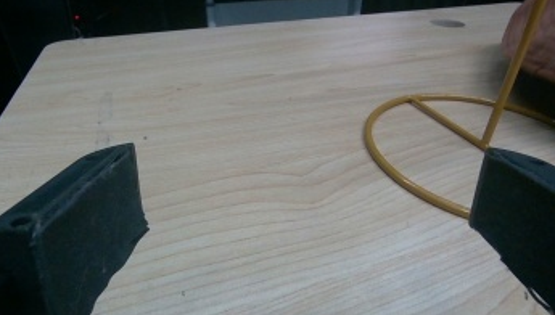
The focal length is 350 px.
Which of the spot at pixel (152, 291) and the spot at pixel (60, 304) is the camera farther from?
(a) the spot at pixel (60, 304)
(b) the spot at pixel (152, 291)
(b)

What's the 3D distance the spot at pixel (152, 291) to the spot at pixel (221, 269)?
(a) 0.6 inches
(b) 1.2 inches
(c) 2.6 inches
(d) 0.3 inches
(b)

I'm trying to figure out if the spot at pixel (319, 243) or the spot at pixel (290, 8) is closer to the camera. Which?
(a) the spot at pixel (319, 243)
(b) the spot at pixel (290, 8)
(a)

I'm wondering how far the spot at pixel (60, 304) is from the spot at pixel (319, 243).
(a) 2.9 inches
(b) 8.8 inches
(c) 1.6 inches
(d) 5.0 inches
(d)

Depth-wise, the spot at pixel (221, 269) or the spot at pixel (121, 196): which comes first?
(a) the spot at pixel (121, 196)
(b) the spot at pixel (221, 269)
(a)

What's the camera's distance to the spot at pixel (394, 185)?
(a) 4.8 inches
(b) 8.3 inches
(b)

